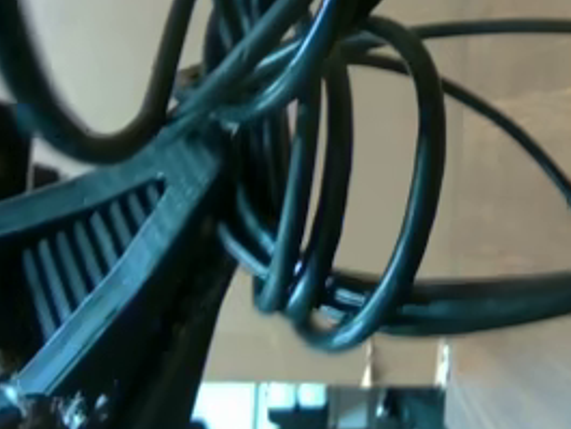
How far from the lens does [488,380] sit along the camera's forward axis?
2.468ft

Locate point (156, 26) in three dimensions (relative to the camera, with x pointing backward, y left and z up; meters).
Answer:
(-0.897, 0.154, 0.231)

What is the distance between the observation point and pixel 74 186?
0.162 m

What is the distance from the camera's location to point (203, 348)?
0.161m

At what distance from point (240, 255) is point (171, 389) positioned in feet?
0.110

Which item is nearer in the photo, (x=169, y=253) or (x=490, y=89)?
(x=169, y=253)

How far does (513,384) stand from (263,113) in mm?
613

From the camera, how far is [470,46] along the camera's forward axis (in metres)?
0.863

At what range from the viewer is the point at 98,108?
90.3 cm

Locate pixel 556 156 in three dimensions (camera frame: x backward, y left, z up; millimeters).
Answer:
(-584, -238, 51)

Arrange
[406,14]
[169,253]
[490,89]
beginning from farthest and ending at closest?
[406,14] > [490,89] > [169,253]

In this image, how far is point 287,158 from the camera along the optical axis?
14.9 centimetres

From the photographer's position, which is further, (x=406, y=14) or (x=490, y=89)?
(x=406, y=14)

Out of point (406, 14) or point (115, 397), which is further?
point (406, 14)

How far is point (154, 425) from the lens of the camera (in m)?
0.159

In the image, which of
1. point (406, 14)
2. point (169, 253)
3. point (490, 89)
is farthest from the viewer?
point (406, 14)

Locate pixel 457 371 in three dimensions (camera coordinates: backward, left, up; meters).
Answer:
(-0.882, -0.221, -0.202)

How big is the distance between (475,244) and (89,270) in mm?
712

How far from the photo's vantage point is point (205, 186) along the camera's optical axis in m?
0.144

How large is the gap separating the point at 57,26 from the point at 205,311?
816 millimetres

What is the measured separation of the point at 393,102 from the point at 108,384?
31.52 inches

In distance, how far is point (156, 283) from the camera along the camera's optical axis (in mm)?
144
